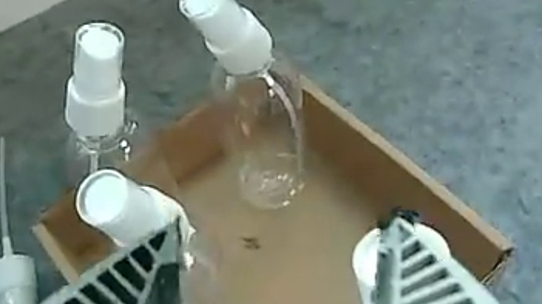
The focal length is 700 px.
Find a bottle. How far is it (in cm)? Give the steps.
Location: (257, 85)
Edges: (217, 100), (297, 73)
Apparent size = sqrt((297 - 217)^2 + (100 - 73)^2) = 84 px
Physical size: about 3.8 cm
Depth = focal length * physical size / apparent size = 700 * 3.8 / 84 = 31.7 cm
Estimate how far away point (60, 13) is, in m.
0.480
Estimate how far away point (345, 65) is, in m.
0.411
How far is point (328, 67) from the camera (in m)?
0.412
